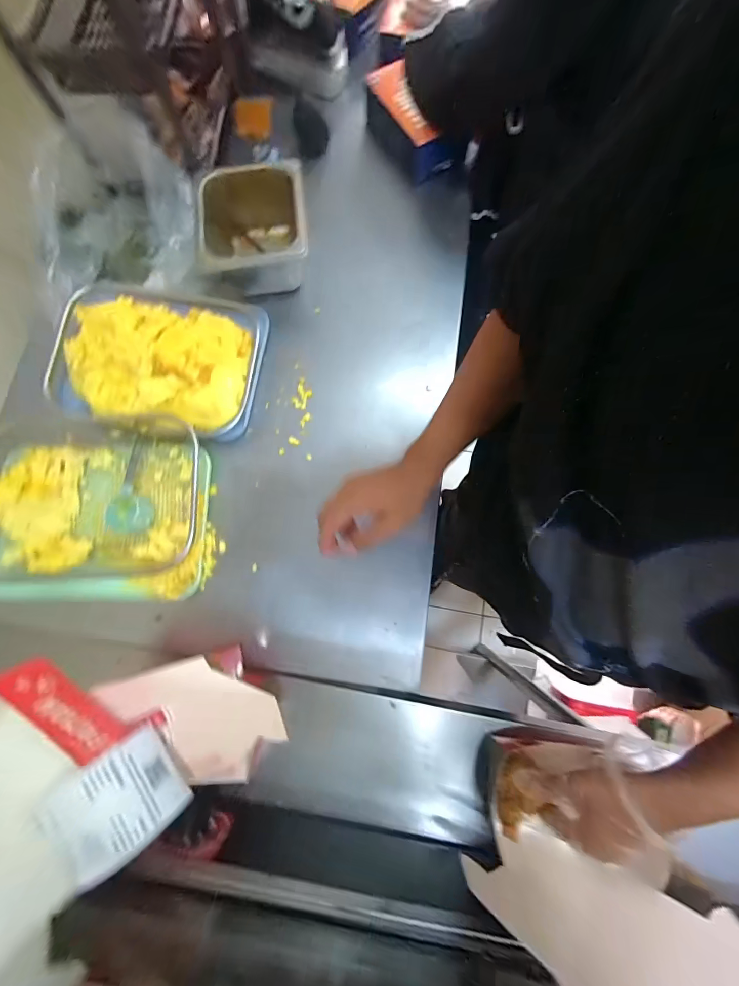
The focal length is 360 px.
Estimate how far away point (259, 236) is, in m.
0.520
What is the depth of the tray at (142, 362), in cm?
53.9
